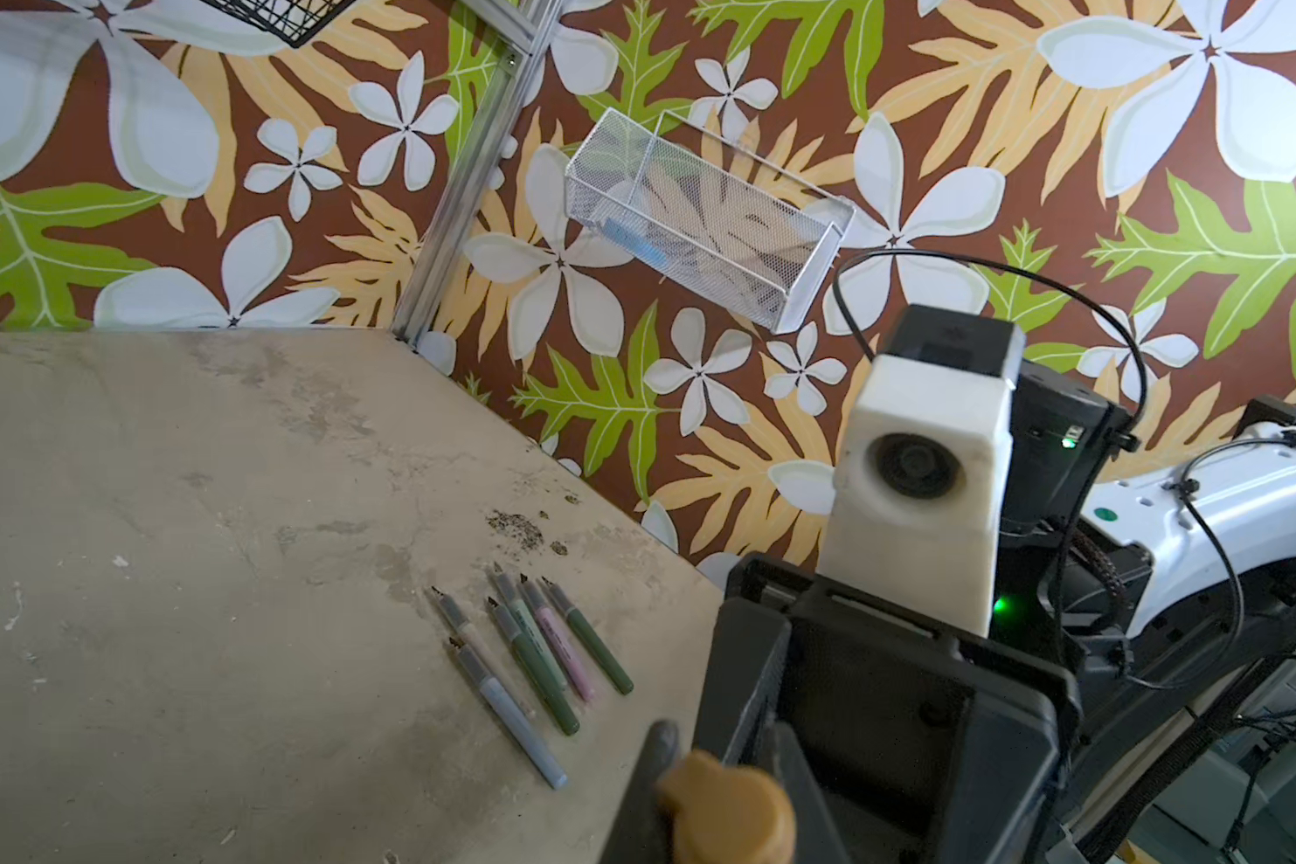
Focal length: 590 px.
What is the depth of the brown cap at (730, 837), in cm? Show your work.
Actual span ≈ 1.4 cm
Edge pixels: (672, 849), (794, 825)
Apparent span = sqrt((794 - 672)^2 + (849 - 825)^2) = 124 px
Distance from the camera = focal length * actual span / apparent span = 590 * 1.4 / 124 = 6.7 cm
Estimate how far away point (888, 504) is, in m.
0.152
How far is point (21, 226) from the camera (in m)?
0.429
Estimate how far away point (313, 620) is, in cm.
37.0
